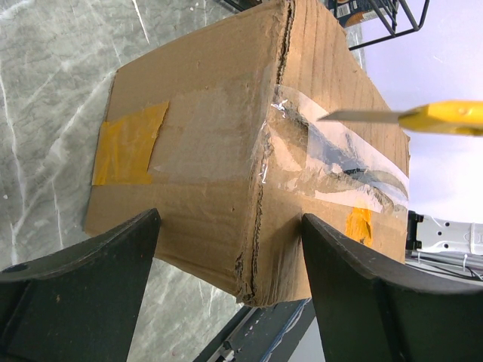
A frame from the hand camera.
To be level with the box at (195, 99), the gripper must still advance 51 millimetres.
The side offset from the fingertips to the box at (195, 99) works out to 19 millimetres left.
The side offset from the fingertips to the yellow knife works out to 74 millimetres right.
